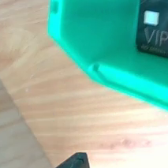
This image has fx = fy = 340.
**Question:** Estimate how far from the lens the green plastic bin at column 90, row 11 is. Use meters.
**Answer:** 0.216 m

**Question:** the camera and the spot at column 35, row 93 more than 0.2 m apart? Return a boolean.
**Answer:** true

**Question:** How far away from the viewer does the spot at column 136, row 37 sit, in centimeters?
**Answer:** 25.3 cm

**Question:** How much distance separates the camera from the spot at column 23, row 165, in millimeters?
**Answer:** 342 mm

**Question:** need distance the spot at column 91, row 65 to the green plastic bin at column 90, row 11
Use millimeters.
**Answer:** 37 mm

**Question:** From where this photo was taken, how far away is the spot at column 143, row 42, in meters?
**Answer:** 0.251 m

